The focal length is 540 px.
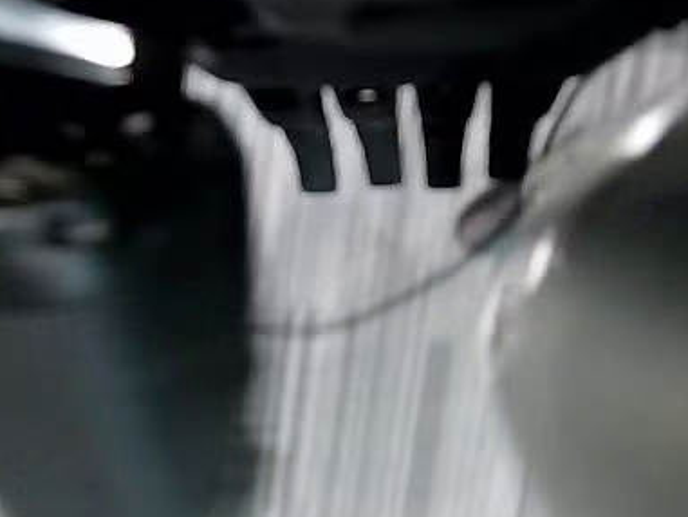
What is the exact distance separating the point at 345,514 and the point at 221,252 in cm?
65.1

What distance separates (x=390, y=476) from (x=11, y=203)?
64.6 centimetres

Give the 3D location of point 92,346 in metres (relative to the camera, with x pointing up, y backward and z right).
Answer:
(-0.022, -0.160, -0.065)

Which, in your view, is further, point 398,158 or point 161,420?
point 161,420

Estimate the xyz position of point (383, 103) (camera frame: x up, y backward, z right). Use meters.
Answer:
(0.025, -0.088, 0.006)

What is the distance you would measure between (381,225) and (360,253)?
0.043 metres

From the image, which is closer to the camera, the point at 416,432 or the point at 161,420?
the point at 161,420

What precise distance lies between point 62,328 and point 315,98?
0.363 ft

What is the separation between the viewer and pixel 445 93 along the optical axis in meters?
0.088

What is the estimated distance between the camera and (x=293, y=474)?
0.724 m

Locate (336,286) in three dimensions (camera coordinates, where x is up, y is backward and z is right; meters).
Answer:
(-0.032, -0.650, -0.007)

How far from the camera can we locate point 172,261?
15.6 cm

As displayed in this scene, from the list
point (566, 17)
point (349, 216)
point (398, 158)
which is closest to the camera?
point (566, 17)

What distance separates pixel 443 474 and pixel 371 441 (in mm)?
98

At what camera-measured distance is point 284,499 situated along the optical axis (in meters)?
0.734

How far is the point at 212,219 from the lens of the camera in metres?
0.158

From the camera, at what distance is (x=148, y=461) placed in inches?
7.34

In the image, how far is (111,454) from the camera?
0.602ft

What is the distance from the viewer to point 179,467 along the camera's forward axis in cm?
19.2

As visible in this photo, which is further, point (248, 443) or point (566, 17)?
point (248, 443)

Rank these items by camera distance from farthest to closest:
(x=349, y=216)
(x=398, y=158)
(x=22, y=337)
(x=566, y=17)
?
(x=349, y=216), (x=22, y=337), (x=398, y=158), (x=566, y=17)

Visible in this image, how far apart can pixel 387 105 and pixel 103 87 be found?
9.1 cm

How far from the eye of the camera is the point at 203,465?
19.7 cm
